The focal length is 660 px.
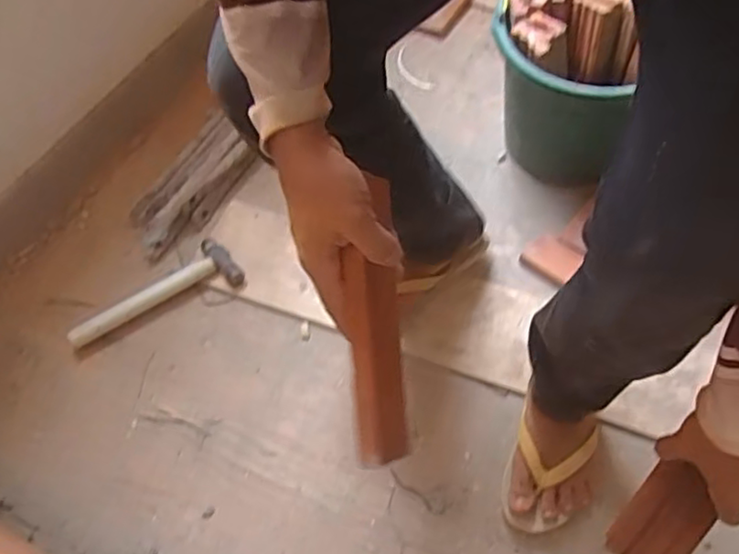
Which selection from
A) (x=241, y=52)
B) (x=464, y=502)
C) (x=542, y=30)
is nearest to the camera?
(x=241, y=52)

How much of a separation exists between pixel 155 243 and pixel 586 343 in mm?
678

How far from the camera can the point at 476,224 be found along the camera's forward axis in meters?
0.929

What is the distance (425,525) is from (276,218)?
0.521 m

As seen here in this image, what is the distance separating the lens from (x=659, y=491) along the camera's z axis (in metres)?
0.600

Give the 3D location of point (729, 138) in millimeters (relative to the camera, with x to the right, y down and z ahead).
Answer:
(222, -83, 415)

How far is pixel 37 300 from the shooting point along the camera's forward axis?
95.5 centimetres

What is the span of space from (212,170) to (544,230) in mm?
523

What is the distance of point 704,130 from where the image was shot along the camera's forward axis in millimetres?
429

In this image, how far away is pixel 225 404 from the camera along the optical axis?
2.895 feet

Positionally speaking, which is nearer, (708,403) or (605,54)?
(708,403)

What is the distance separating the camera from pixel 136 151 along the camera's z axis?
116.1 centimetres

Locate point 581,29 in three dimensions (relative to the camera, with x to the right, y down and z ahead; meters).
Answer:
(0.296, -0.339, 0.960)

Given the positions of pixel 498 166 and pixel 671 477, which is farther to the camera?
pixel 498 166

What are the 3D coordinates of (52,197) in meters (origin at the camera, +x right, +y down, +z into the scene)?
(-0.500, -0.121, 1.067)

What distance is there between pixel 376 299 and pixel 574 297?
0.700 ft

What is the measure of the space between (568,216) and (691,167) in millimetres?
574

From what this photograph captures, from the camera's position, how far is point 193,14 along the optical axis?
1.183m

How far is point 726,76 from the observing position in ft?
1.382

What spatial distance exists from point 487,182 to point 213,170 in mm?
439

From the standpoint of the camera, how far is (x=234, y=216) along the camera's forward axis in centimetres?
103.3

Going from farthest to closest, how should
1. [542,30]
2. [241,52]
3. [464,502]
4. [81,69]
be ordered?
1. [81,69]
2. [542,30]
3. [464,502]
4. [241,52]

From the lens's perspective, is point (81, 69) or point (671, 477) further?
point (81, 69)
